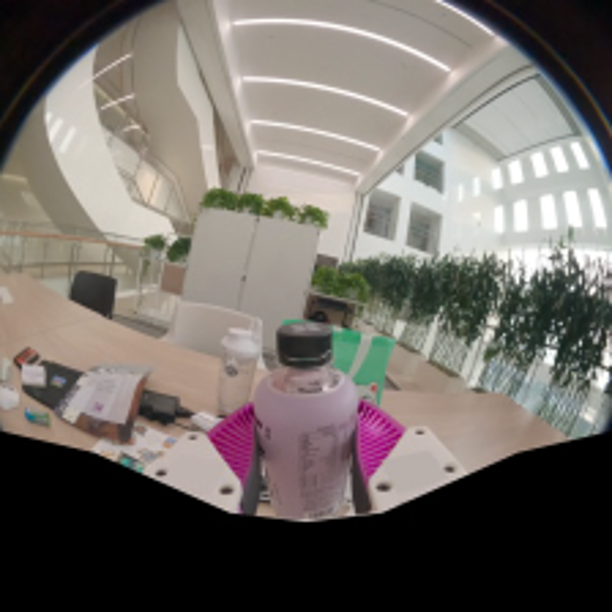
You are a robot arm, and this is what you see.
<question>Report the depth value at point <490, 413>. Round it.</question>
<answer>71 cm</answer>
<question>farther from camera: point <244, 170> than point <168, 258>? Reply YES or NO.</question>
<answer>YES</answer>
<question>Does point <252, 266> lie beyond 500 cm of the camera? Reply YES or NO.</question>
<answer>NO</answer>
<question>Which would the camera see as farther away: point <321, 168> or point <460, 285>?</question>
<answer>Point <321, 168></answer>
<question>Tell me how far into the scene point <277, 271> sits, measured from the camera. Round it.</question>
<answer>278 cm</answer>
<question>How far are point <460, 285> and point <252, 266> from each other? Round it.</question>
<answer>262 cm</answer>
